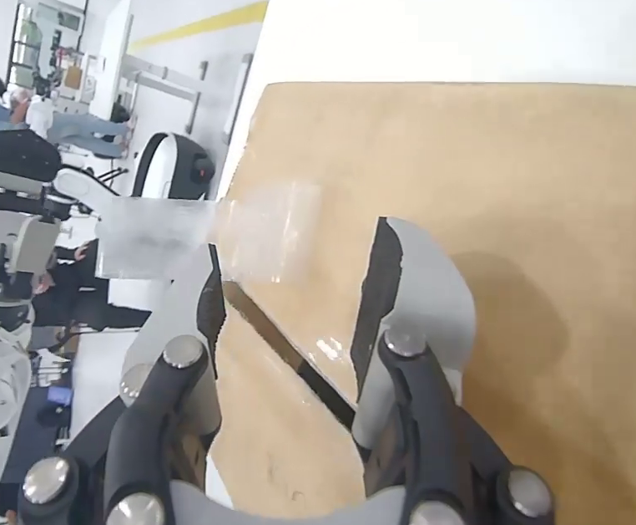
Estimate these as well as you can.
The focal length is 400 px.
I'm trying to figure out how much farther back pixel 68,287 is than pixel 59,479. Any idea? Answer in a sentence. In this image, pixel 68,287 is behind pixel 59,479 by roughly 198.0 cm.
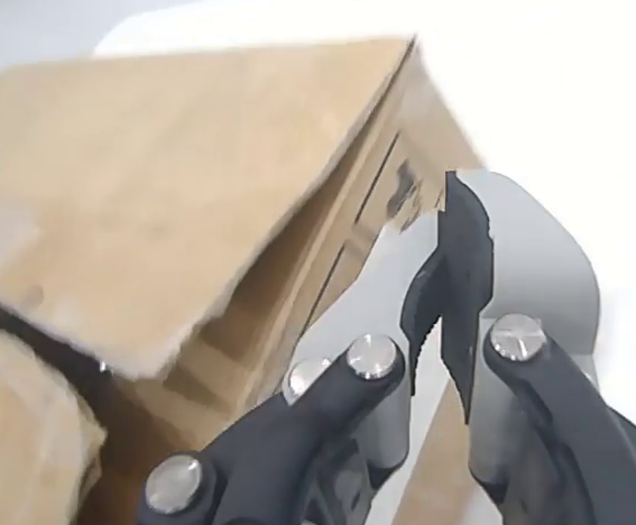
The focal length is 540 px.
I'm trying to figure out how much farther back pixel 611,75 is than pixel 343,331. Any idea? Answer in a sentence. In this image, pixel 611,75 is behind pixel 343,331 by roughly 19.6 cm.
